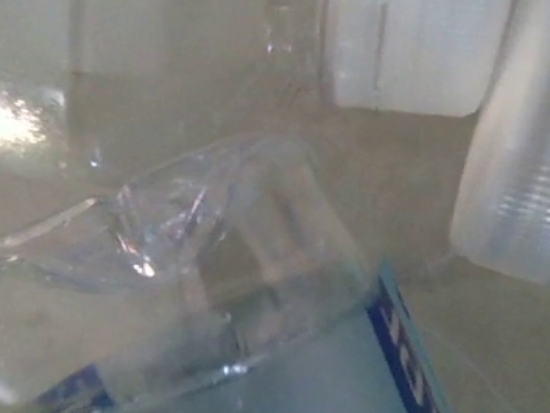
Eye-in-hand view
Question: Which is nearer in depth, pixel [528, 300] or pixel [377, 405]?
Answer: pixel [377, 405]

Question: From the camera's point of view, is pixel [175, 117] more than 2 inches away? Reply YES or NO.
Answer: YES

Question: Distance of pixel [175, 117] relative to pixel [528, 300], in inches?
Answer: around 2.8 inches

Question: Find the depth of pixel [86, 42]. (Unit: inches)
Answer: around 4.6 inches

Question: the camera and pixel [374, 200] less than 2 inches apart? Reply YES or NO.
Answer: NO

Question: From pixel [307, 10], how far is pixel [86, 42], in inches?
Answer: around 1.7 inches

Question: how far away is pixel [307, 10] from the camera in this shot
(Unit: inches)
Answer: around 4.2 inches

